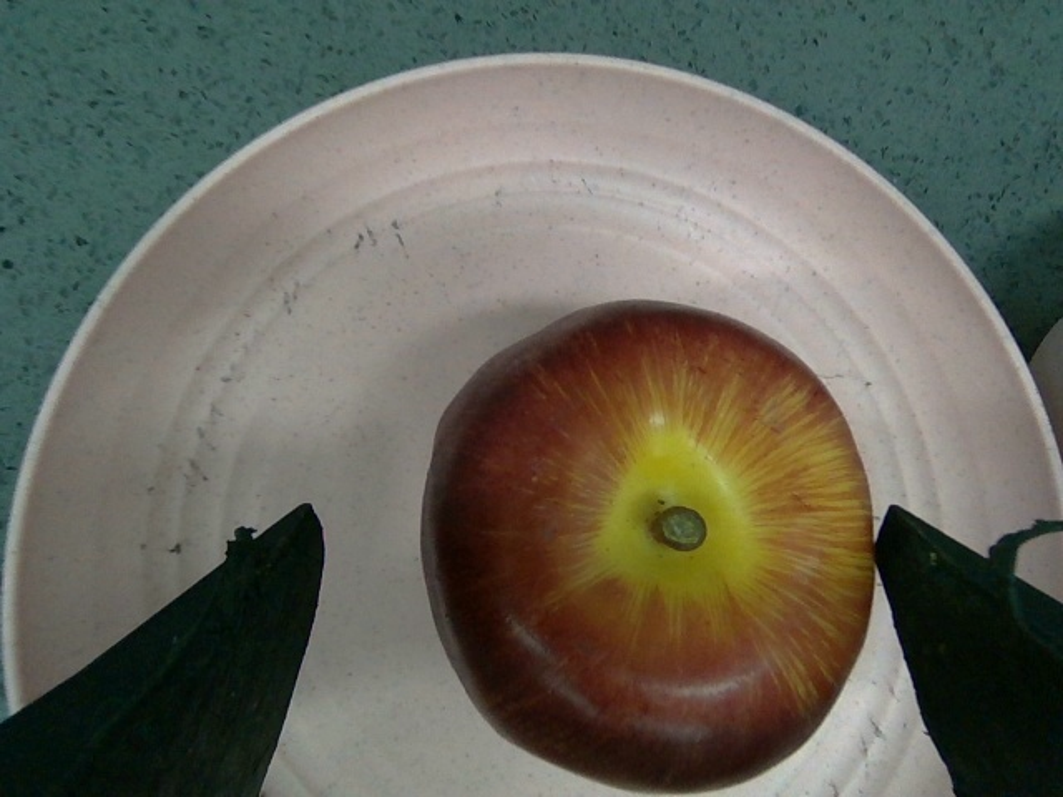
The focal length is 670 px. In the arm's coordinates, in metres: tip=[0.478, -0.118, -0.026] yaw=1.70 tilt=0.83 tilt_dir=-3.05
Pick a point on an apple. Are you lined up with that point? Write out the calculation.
Apple: pixel (648, 547)
Spot straight below the gripper: (597, 528)
Error right in the image ≈ 0.006 m
Error up in the image ≈ -0.004 m
Image right, in the arm's axes = (cos(yaw), sin(yaw)) = (cos(1.70), sin(1.70)) = (-0.129, 0.992)
Image up, in the arm's axes = (-sin(yaw), cos(yaw)) = (-0.992, -0.129)
Move = error right * image right + error up * image up = 0.006 * (-0.129, 0.992) + (-0.004) * (-0.992, -0.129) = (0.003, 0.006) m
New position = tip + move = (0.478, -0.118) + (0.003, 0.006) = (0.481, -0.112) m
Distance to move = sqrt(0.003^2 + 0.006^2) = 0.007 m
Lined up (within 0.02 m)? 0.007 < 0.02, so yes
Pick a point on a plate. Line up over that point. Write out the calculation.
Plate: pixel (271, 357)
Spot straight below the gripper: (597, 528)
Error right in the image ≈ -0.071 m
Error up in the image ≈ 0.045 m
Image right, in the arm's axes = (cos(yaw), sin(yaw)) = (cos(1.70), sin(1.70)) = (-0.129, 0.992)
Image up, in the arm's axes = (-sin(yaw), cos(yaw)) = (-0.992, -0.129)
Move = error right * image right + error up * image up = -0.071 * (-0.129, 0.992) + 0.045 * (-0.992, -0.129) = (-0.035, -0.076) m
New position = tip + move = (0.478, -0.118) + (-0.035, -0.076) = (0.443, -0.194) m
Distance to move = sqrt((-0.035)^2 + (-0.076)^2) = 0.084 m
Lined up to begin with (within 0.02 m)? 0.084 >= 0.02, so no
